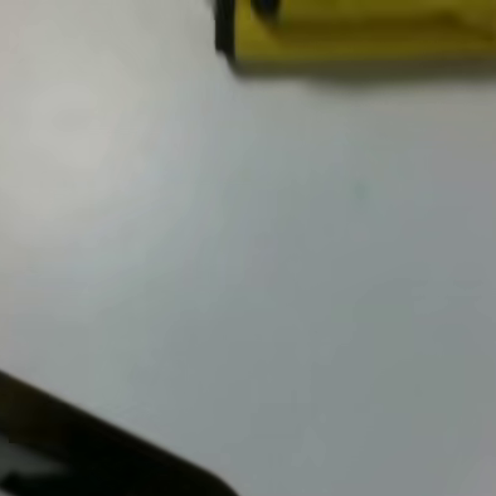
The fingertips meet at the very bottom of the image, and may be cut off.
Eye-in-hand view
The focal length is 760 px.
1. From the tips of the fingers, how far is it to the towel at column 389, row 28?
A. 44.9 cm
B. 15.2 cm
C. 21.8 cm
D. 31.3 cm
D
